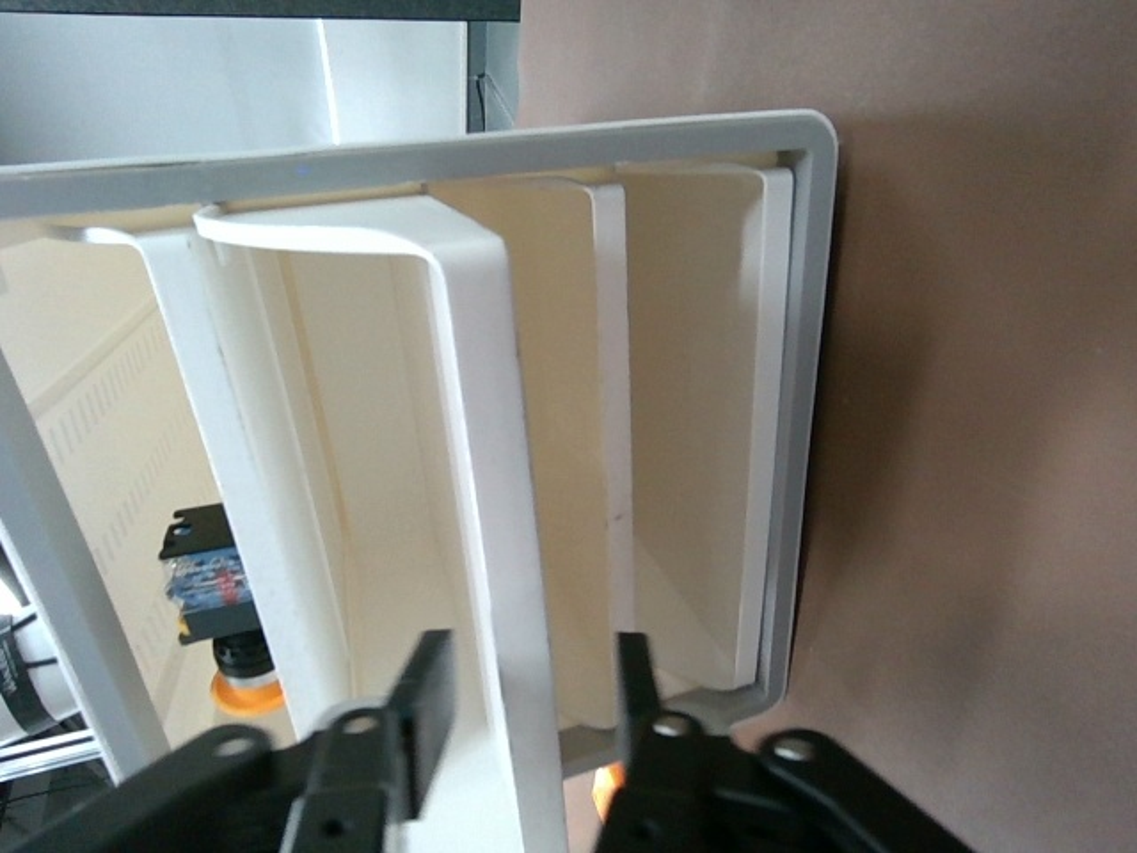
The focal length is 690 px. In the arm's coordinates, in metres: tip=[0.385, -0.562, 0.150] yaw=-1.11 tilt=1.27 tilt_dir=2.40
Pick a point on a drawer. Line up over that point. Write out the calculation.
Drawer: at (489, 446)
Spot straight below the gripper: (1020, 559)
Offset right in the image ≈ 0.007 m (as if seen from straight overhead; perspective puts the point's pixel left of the landing spot)
Offset up in the image ≈ 0.069 m
Image right, in the arm's axes = (cos(yaw), sin(yaw)) = (cos(-1.11), sin(-1.11)) = (0.445, -0.896)
Image up, in the arm's axes = (-sin(yaw), cos(yaw)) = (0.896, 0.445)
Move = offset right · image right + offset up · image up = 0.007 · (0.445, -0.896) + 0.069 · (0.896, 0.445) = (0.065, 0.024) m
Target = tip + move = (0.385, -0.562) + (0.065, 0.024) = (0.450, -0.538) m
Length of the move = √(0.065² + 0.024²) = 0.069 m
Lined up to begin with (within 0.02 m)? 0.069 ≥ 0.02, so no
